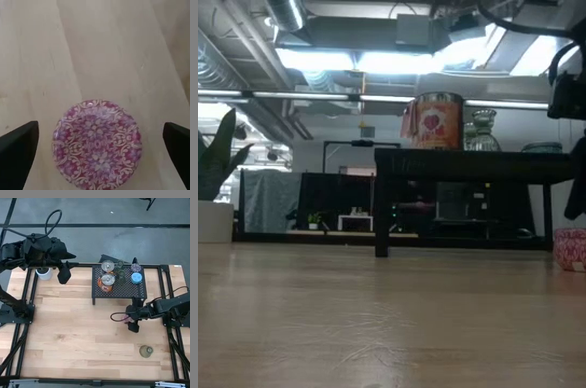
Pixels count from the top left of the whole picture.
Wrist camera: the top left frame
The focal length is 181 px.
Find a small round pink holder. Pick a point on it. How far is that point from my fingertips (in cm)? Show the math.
Where the fingertips would meet: at (103, 130), depth ≈ 10.9 cm
Small round pink holder: at (97, 146), depth ≈ 12.3 cm
Forward = object depth − fingertip depth = 12.3 − 10.9 = 1.4 cm
Right of the fingertips ≈ -0.3 cm
Down from the fingertips ≈ 1.3 cm
Straight-line distance = √(forward² + right² + down²) = √(1.4² + (-0.3)² + 1.3²) = 1.9 cm
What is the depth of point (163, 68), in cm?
17.2
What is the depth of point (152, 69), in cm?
17.2
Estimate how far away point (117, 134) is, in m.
0.124
